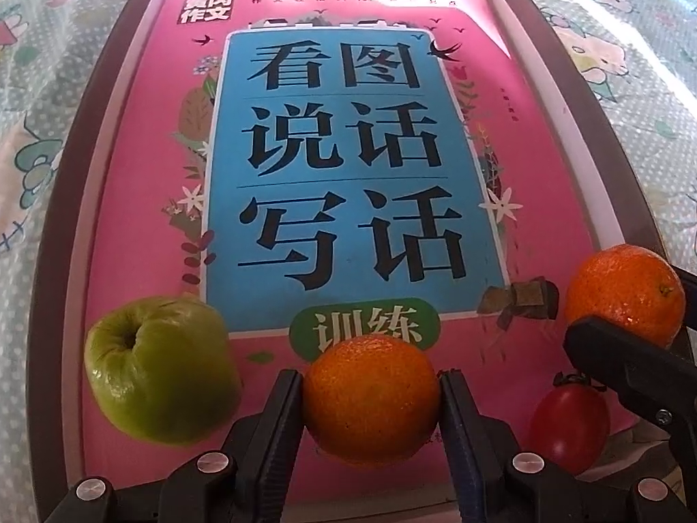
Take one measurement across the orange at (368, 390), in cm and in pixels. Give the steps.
Physical size ≈ 3.5 cm
Opposite edges: (356, 336), (385, 463)
Size in the image = √((385 - 356)² + (463 - 336)²) = 130 px
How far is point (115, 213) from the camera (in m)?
0.143
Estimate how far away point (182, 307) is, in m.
0.098
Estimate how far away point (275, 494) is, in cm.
7.7
